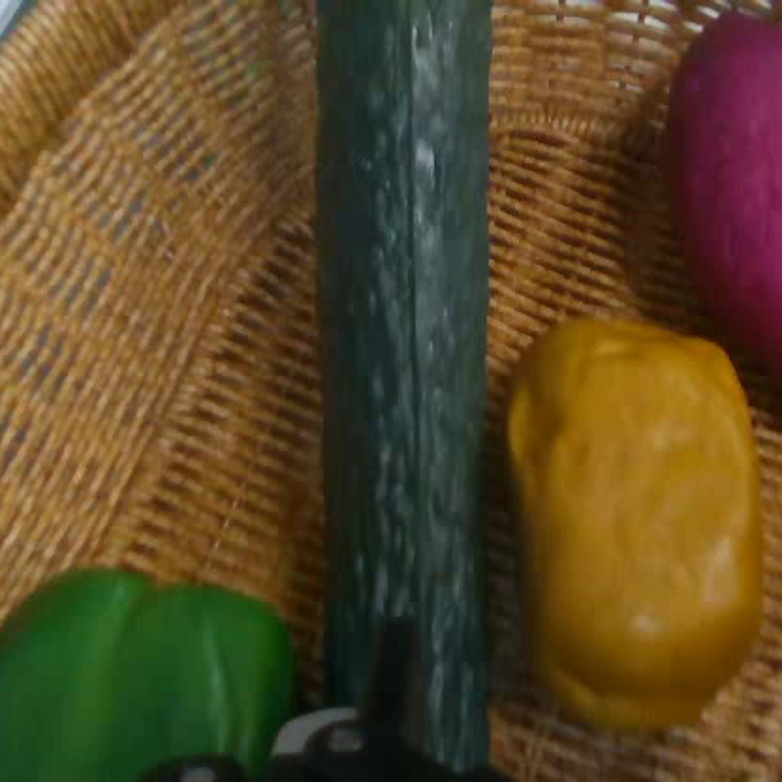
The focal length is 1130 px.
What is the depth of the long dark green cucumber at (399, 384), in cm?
24.2
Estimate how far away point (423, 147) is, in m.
0.24
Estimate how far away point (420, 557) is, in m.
0.23
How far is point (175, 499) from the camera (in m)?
0.28
